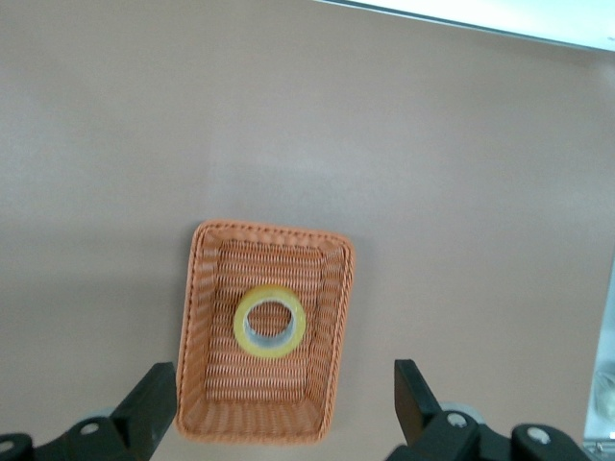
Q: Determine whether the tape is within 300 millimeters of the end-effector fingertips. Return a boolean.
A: False
